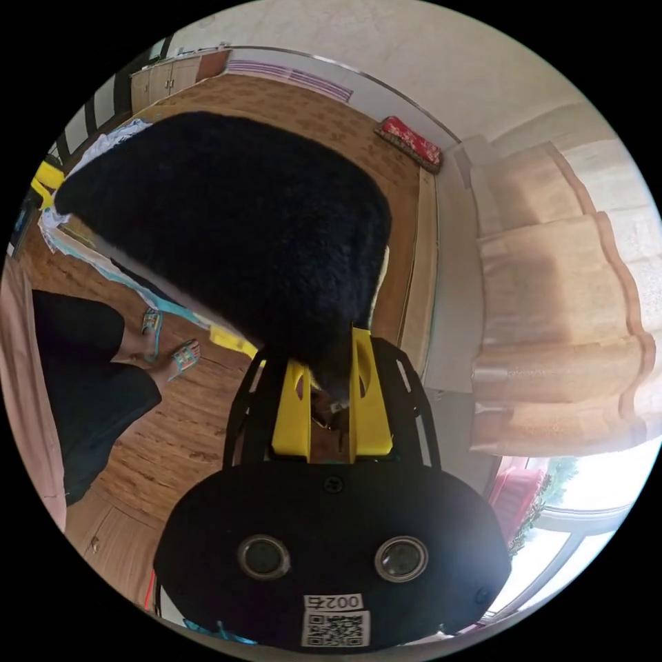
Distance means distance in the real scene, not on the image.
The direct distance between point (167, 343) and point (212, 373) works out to 290 millimeters.
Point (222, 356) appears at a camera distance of 927 millimeters.
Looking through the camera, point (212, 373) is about 892 millimeters away.
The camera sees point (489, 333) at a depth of 507 millimeters.
